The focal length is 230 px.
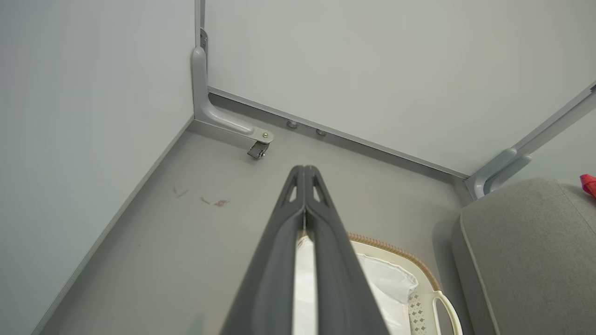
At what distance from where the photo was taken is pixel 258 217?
54.0cm

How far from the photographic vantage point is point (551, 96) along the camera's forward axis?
0.557m

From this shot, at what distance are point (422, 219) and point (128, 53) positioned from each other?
79.2cm

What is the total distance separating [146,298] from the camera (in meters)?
0.381

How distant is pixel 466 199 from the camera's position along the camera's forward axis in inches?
31.52

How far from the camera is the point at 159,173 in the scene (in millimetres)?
535

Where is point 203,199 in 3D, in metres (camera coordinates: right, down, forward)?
(-0.222, 0.093, 0.527)

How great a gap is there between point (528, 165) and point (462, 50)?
0.518 m

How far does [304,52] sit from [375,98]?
229 mm

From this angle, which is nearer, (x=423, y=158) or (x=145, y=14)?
(x=145, y=14)

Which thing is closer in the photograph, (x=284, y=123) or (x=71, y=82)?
(x=71, y=82)

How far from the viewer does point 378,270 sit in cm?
44.5

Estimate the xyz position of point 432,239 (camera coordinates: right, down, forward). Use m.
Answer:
(0.390, 0.234, 0.653)

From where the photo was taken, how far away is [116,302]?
36.5 cm

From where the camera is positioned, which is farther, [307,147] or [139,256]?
[307,147]

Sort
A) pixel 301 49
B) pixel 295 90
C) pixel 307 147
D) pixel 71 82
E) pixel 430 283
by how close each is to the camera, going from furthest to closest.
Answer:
pixel 307 147 → pixel 295 90 → pixel 301 49 → pixel 430 283 → pixel 71 82

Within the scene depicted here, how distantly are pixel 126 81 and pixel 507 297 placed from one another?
74.0 centimetres

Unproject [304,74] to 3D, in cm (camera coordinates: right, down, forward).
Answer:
(1.5, -22.6, 60.2)

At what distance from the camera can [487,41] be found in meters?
0.492

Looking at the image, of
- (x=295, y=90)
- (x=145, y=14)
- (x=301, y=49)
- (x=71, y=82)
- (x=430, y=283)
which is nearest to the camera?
(x=71, y=82)

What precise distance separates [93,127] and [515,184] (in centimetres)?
78.6

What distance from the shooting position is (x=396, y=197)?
0.718 meters

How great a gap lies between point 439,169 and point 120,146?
886mm
